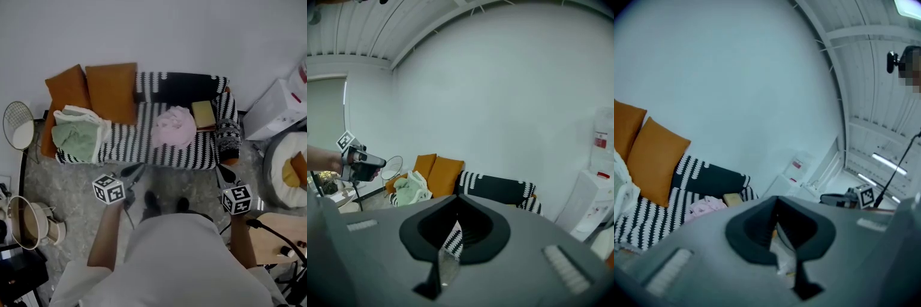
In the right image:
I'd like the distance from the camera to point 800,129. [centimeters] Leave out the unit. 147.6
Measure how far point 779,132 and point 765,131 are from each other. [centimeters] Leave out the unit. 23.7
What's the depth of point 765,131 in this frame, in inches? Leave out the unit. 45.3
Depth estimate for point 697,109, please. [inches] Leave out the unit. 26.1
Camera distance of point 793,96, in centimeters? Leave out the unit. 112.6
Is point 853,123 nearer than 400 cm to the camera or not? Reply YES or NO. YES
